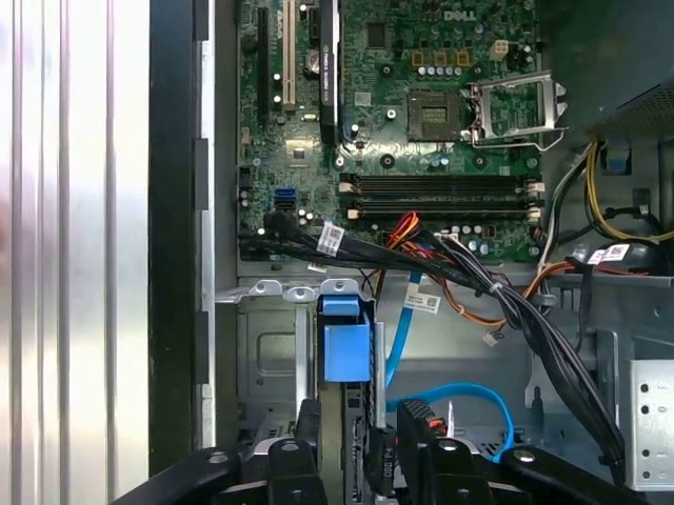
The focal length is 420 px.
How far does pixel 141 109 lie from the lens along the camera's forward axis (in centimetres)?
35.6

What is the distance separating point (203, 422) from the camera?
182 millimetres

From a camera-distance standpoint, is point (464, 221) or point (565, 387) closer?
point (565, 387)

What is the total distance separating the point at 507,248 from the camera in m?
0.339

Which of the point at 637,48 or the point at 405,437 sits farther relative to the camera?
the point at 637,48

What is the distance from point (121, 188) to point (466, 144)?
0.955 feet

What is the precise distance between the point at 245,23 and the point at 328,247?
21.0cm

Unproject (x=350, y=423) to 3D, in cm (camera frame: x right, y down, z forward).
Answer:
(0.7, 7.9, 19.8)

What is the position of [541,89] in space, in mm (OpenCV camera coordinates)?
(164, -132, 327)

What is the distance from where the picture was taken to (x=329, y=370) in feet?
0.634

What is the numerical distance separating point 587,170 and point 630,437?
20.6 cm

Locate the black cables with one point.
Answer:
(527, 321)

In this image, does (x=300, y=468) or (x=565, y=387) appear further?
(x=565, y=387)

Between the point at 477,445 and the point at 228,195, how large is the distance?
0.280 metres

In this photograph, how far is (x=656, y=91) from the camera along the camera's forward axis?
23.4 cm

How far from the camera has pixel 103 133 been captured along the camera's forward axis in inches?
13.94

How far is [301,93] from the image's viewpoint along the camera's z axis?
33.7 cm

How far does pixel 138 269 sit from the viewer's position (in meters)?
0.355
